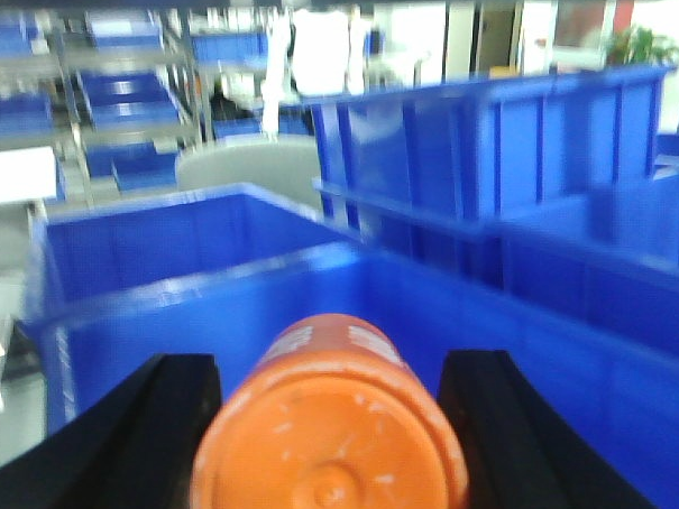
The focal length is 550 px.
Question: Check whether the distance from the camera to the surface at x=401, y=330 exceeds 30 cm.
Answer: yes

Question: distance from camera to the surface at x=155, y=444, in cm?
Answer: approximately 8.5 cm

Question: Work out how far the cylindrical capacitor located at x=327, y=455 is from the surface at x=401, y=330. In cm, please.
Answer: approximately 46.7 cm

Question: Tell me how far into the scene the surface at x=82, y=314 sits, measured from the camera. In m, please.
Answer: approximately 0.461 m

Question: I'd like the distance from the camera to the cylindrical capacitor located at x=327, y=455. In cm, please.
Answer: approximately 9.2 cm

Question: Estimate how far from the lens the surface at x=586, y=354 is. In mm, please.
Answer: approximately 370 mm

